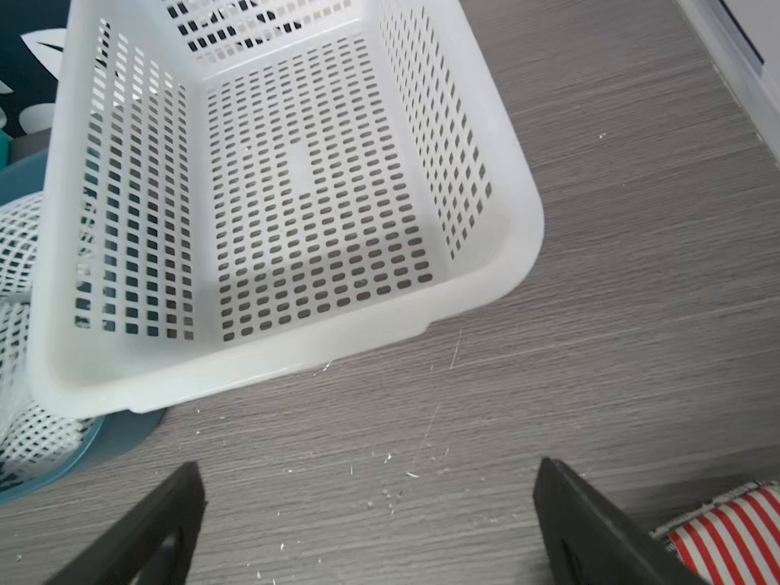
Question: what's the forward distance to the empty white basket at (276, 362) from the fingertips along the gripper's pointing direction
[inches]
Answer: 2in

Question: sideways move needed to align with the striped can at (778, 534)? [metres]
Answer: 0.19m right

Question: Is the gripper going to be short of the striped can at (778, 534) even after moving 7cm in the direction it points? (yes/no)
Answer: No

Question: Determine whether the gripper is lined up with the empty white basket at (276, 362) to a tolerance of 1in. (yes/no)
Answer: No

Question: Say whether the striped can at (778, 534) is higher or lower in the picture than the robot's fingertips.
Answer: Lower

